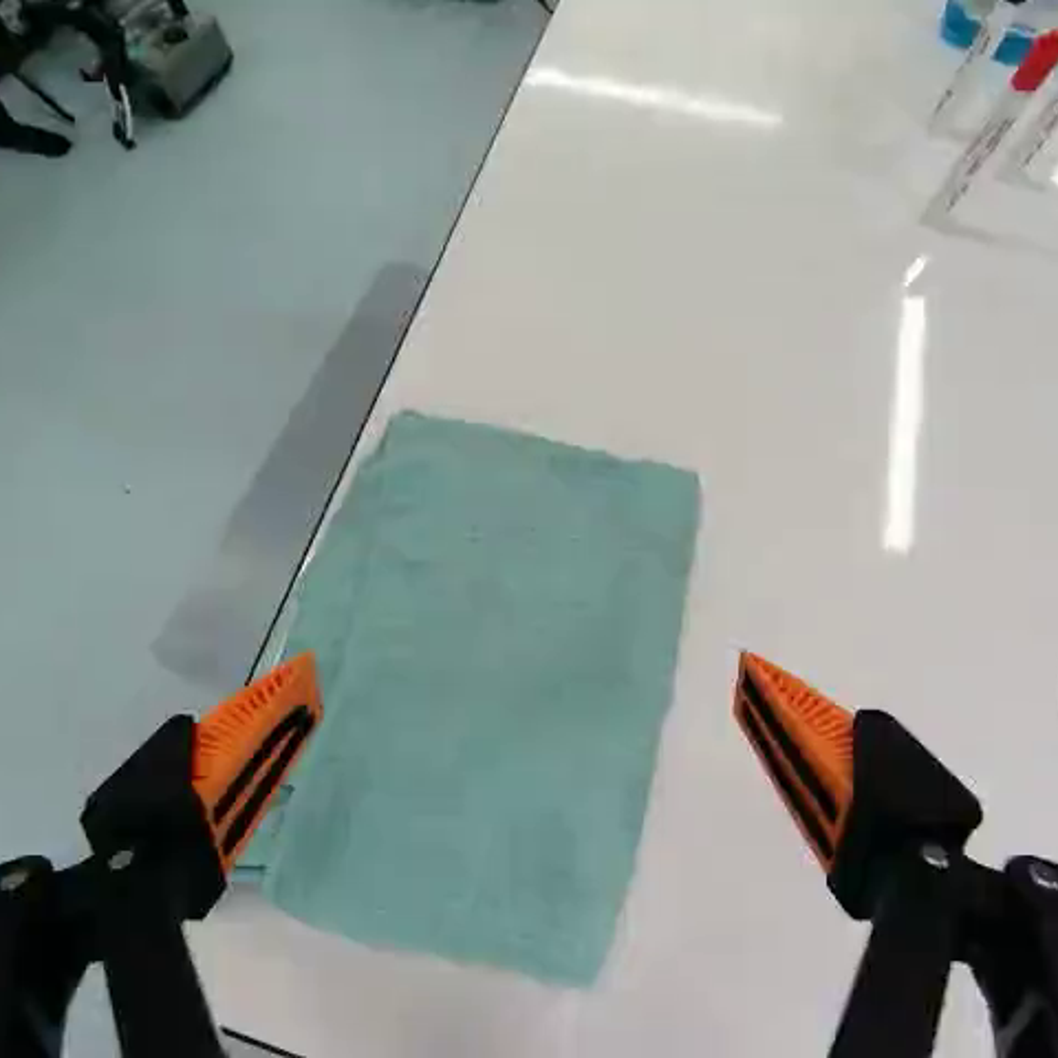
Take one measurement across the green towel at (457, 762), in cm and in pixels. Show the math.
Physical span ~ 24.7 cm
Endpoints: (415, 952), (531, 435)
Span in pixels = sqrt((531 - 415)**2 + (952 - 435)**2) = 530 px
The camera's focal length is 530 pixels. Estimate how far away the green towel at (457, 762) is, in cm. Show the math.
Depth = focal length * physical span / span in pixels = 530 * 24.7 / 530 = 24.7 cm
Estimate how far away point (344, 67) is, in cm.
179.0
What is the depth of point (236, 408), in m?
1.266
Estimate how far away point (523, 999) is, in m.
0.201
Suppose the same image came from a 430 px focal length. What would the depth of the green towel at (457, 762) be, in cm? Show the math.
Depth = focal length * physical span / span in pixels = 430 * 24.7 / 530 = 20.0 cm
